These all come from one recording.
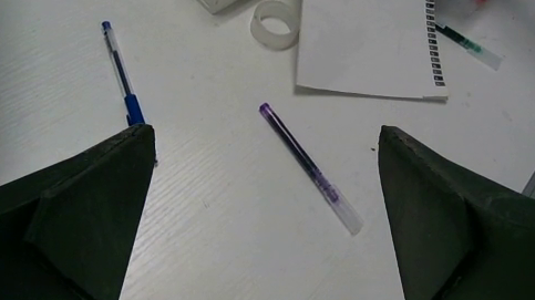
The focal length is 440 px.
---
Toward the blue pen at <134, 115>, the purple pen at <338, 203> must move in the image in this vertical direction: up.
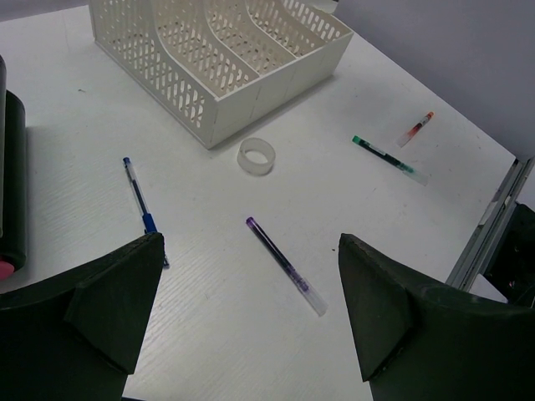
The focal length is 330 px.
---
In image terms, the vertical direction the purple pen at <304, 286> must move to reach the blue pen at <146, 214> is up.
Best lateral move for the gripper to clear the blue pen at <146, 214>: right.
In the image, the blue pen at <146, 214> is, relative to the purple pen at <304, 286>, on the left.
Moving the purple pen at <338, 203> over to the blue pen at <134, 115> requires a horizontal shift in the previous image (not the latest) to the left.
